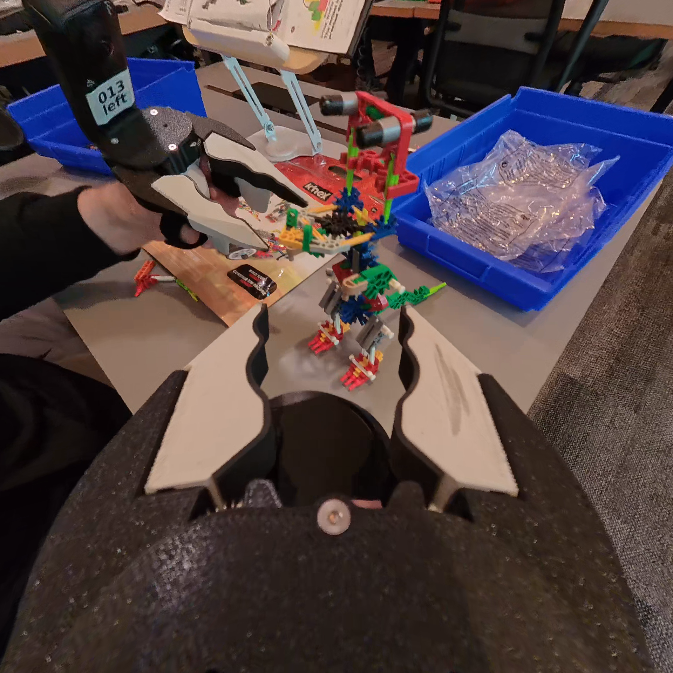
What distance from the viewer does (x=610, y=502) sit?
31.74 inches

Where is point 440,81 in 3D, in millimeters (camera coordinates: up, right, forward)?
(1156, 473, 1280)

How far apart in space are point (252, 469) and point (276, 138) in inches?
27.16

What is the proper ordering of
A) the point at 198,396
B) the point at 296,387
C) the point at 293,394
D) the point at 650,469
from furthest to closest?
1. the point at 650,469
2. the point at 296,387
3. the point at 293,394
4. the point at 198,396

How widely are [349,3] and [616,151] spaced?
15.05 inches

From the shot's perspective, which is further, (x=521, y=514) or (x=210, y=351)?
(x=210, y=351)

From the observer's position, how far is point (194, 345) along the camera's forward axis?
326 millimetres

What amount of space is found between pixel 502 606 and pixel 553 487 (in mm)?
30

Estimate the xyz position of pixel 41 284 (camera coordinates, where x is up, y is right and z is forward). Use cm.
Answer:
(6.0, -34.1, 32.6)

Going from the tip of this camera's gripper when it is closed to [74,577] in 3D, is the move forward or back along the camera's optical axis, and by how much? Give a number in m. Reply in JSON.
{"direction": "back", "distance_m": 0.106}

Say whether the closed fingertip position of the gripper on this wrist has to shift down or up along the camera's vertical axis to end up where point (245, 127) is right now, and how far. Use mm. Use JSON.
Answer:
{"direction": "up", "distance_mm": 461}

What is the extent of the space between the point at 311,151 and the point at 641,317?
1.427 metres

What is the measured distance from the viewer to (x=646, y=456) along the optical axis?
86.4cm

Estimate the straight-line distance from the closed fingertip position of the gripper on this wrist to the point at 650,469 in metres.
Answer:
1.236

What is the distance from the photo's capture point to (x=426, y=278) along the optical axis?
1.176 feet

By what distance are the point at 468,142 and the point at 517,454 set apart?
0.449 m

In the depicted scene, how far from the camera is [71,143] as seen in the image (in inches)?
23.62

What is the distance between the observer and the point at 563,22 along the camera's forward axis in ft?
3.547

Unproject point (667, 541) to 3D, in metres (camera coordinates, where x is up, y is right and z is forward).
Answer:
(-0.547, 0.884, 0.753)

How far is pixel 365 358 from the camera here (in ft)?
0.908

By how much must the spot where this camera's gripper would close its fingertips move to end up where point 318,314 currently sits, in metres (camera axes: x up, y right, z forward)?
(0.011, -0.022, 0.186)

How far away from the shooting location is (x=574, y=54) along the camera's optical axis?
3.342 ft

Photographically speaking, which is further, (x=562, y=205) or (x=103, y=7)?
(x=562, y=205)

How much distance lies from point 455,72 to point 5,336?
172.9cm

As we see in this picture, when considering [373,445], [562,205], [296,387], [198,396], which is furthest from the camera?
[562,205]

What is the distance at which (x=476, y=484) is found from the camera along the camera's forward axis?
0.200 feet

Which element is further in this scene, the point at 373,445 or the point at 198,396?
the point at 373,445
